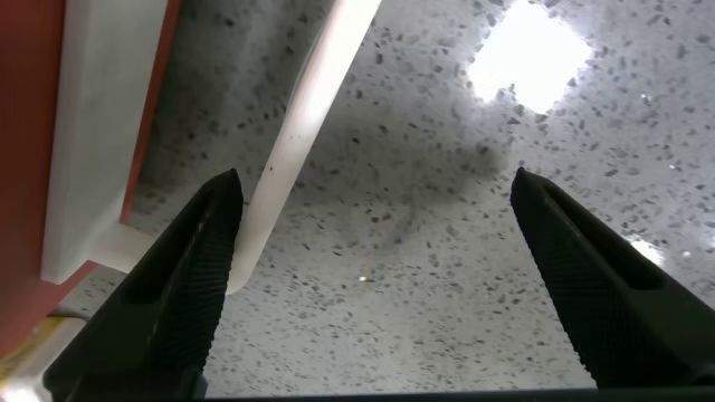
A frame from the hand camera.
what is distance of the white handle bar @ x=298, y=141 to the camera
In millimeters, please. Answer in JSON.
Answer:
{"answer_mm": 96}
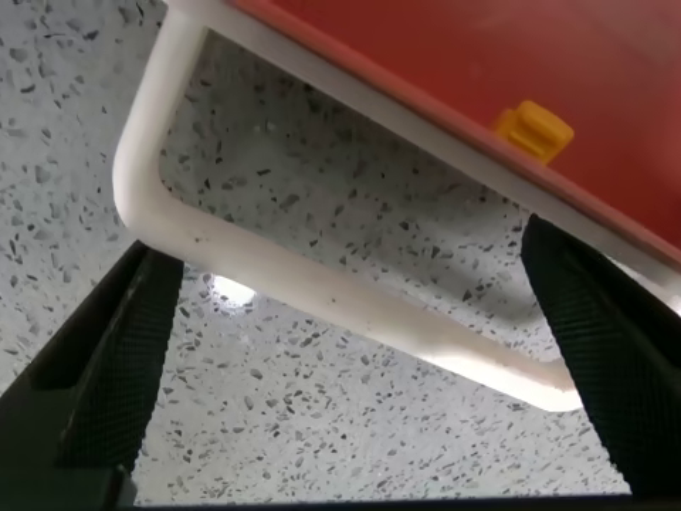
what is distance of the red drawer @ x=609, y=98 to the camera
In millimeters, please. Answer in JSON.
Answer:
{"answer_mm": 138}
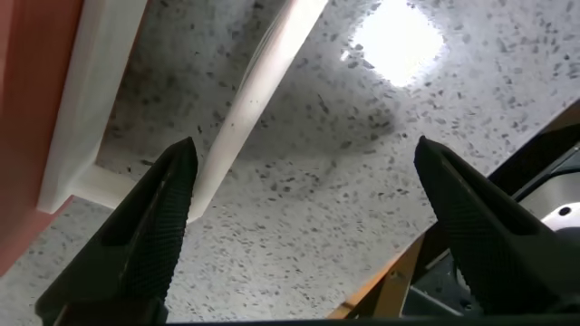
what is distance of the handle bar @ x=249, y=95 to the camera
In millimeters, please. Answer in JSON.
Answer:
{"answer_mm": 94}
